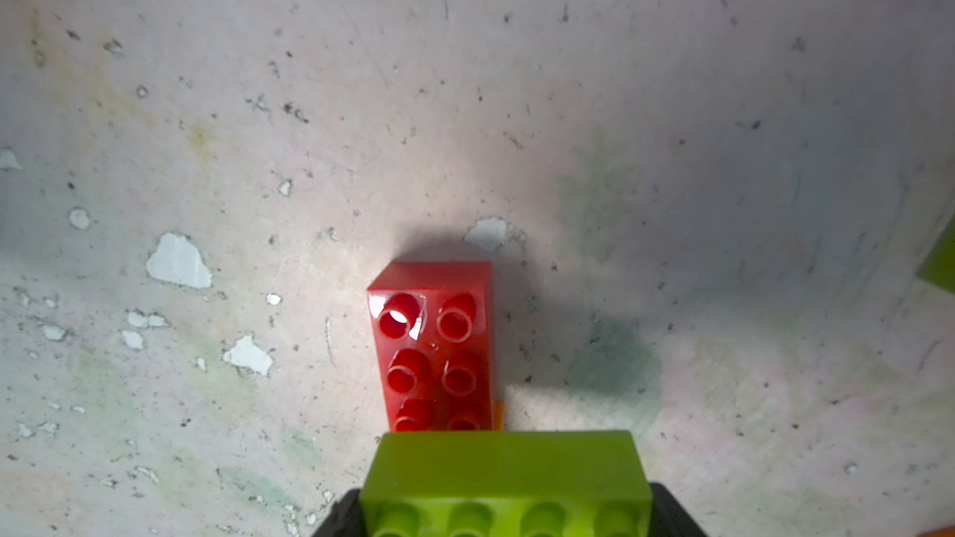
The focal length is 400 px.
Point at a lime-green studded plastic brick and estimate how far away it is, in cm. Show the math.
Pixel: (492, 512)
Edge pixels: (365, 519), (648, 519)
Size in the image = 648 - 365 = 283 px
Real size ≈ 5.7 cm
Depth = focal length · real size / size in the image = 400 · 5.7 / 283 = 8.1 cm
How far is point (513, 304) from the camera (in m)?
0.126
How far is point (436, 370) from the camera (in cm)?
10.7
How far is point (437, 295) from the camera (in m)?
0.101
